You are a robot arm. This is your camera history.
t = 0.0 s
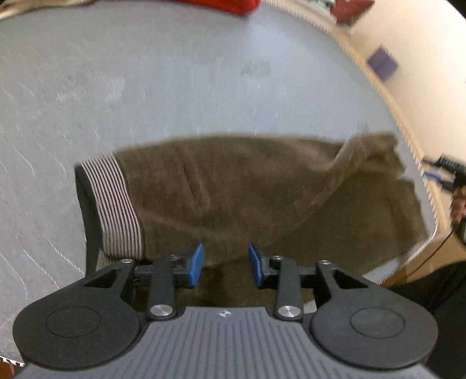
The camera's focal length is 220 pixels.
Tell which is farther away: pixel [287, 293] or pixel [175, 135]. Farther: pixel [175, 135]
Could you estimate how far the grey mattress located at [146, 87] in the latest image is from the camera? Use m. Maybe 0.313 m.
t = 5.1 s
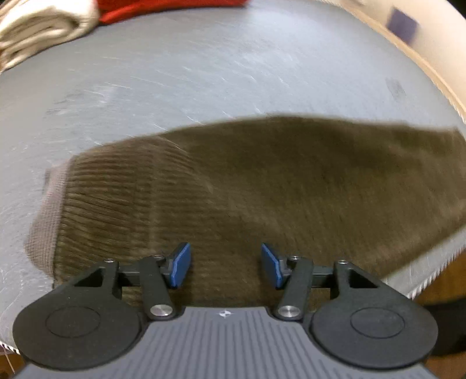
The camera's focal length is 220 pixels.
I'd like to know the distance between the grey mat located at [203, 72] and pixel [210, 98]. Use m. It's about 0.075 m.
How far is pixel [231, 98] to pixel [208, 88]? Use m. Just about 0.041 m.
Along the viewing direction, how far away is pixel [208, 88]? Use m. Close to 0.299 m.
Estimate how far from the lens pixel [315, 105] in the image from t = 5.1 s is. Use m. 0.301 m from the camera.
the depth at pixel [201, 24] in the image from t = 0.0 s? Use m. Close to 0.481 m.
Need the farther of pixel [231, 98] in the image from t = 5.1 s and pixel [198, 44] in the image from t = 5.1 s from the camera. Farther: pixel [198, 44] in the image from t = 5.1 s
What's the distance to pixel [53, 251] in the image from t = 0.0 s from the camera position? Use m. 0.176 m or so.
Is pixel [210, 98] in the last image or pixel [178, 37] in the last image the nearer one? Pixel [210, 98] in the last image is closer.
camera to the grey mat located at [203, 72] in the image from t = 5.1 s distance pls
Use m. 0.319 m.
